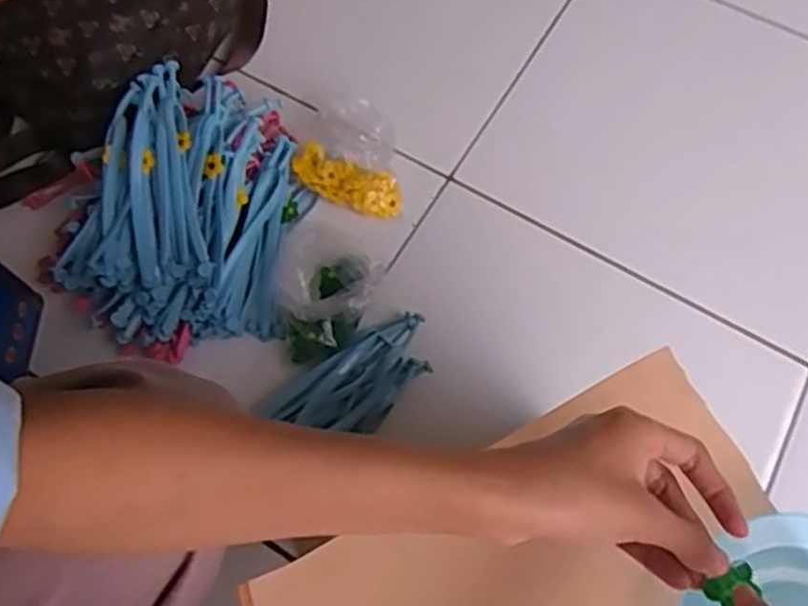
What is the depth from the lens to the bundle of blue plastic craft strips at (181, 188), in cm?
68.5
